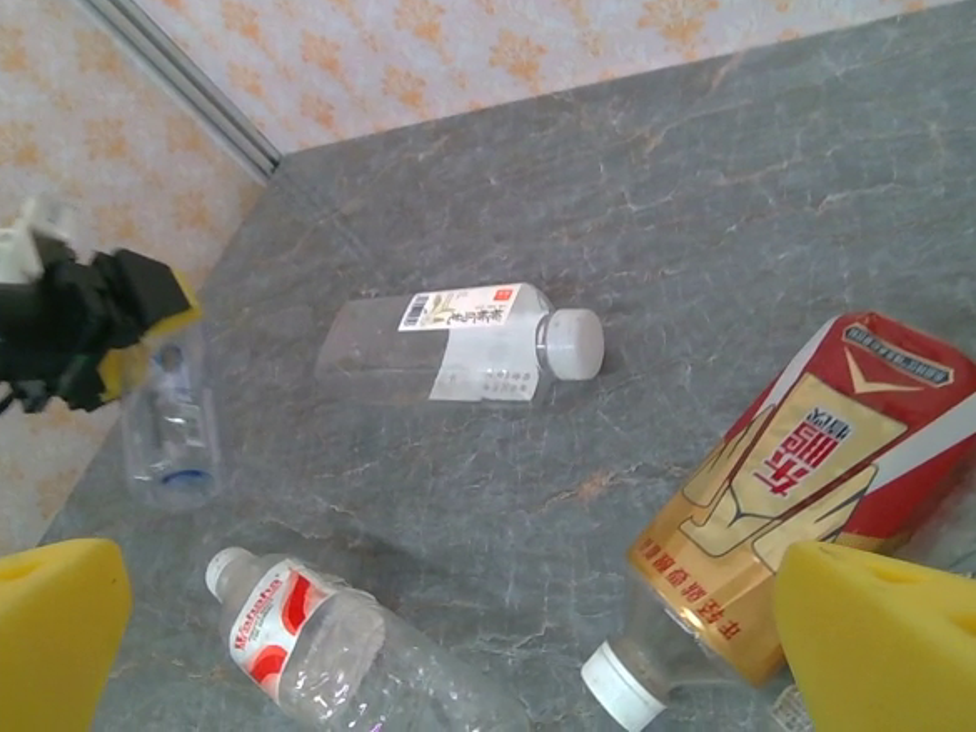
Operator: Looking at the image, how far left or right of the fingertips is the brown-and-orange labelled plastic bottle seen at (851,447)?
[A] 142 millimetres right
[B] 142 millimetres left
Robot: A
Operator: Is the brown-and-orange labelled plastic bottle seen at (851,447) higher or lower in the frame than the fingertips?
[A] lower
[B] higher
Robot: B
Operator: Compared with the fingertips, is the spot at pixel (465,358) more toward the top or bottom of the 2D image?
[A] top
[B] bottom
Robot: A
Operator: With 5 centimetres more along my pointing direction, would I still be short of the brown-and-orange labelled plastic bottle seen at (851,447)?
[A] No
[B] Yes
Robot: B
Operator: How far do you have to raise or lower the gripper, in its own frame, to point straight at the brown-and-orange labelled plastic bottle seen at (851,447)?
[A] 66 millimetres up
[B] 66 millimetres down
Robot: B
